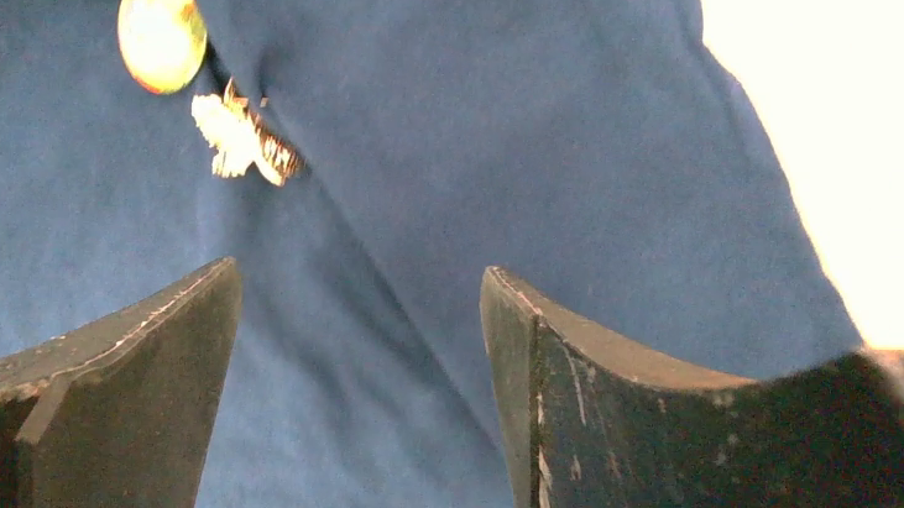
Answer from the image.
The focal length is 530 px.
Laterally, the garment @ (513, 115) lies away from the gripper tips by 2.0 inches to the right.
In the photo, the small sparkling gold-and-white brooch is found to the left of the gripper.
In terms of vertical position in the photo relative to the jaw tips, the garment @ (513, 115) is further up.
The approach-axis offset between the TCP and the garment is 2.2 inches.
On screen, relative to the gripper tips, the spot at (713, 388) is lower.
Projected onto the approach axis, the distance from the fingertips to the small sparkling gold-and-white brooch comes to 1.8 inches.
